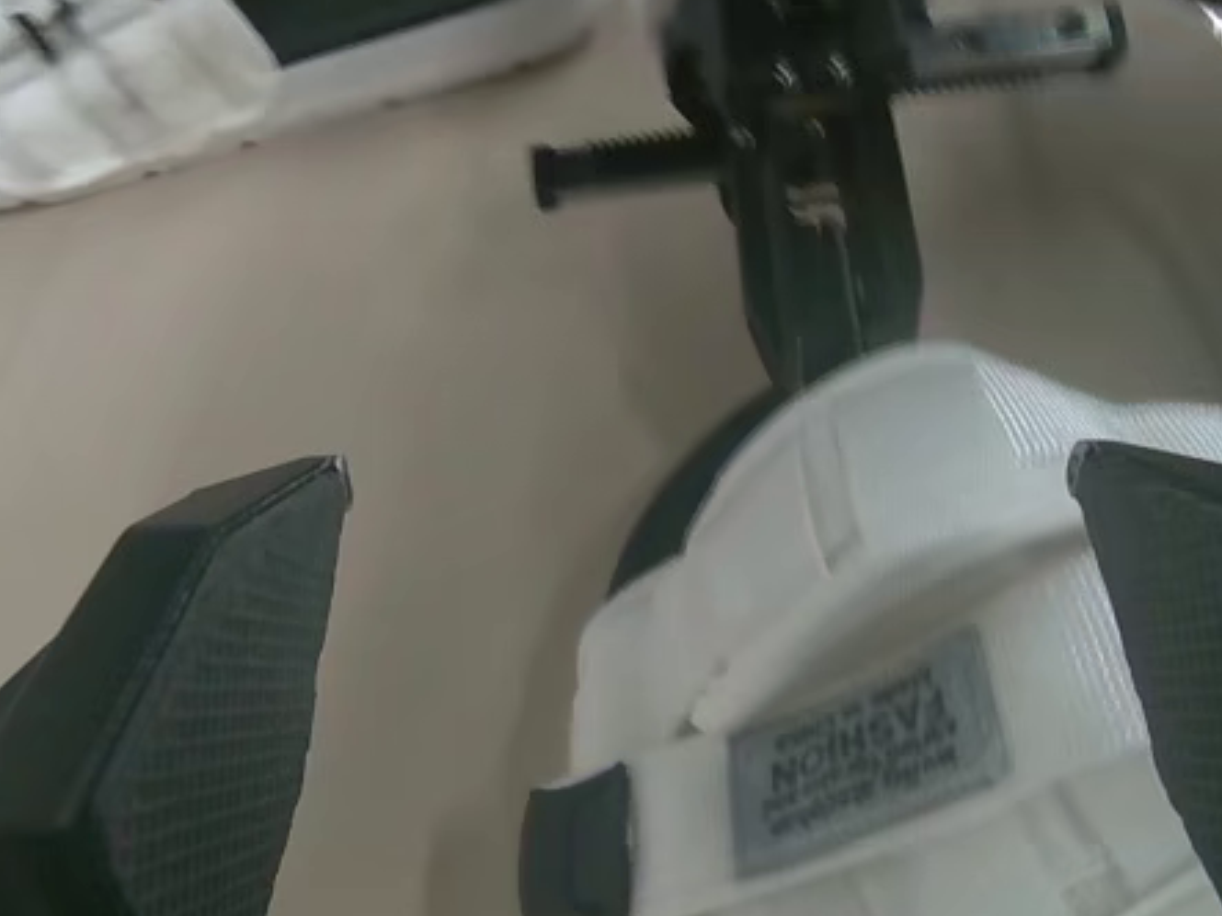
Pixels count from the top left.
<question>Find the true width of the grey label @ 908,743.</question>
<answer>Width-wise, the grey label @ 908,743 comes in at 17mm.</answer>
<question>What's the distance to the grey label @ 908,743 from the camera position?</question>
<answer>Along the camera's viewing axis, the grey label @ 908,743 is 130mm out.</answer>
